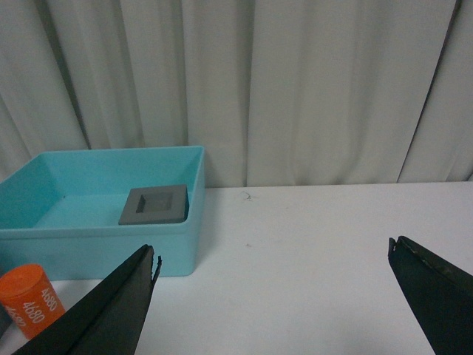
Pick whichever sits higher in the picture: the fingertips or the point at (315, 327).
The fingertips.
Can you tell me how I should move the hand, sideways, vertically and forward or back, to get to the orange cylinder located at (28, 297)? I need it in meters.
left by 0.232 / down by 0.195 / forward by 0.131
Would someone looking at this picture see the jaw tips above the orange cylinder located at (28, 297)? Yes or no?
Yes.
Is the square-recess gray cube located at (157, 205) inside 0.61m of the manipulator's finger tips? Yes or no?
Yes.
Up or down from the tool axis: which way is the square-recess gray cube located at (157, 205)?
down
